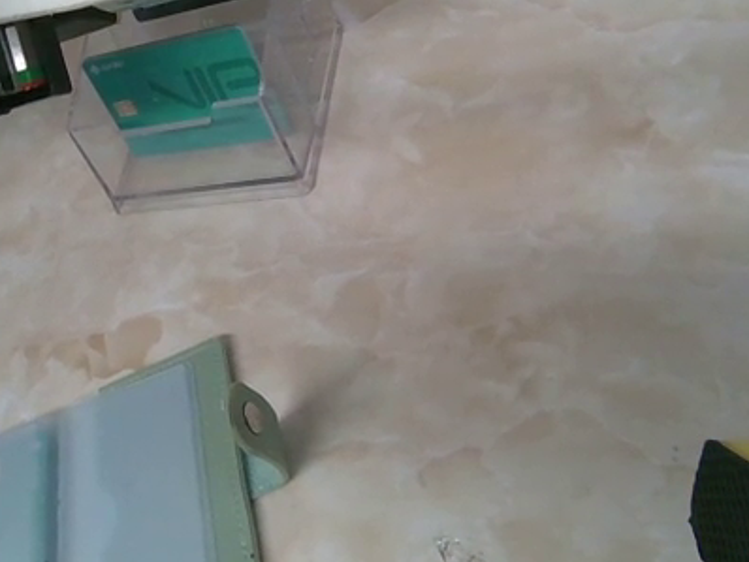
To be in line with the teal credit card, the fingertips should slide 7.4 centimetres to the left.
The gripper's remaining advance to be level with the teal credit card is 24.6 centimetres.
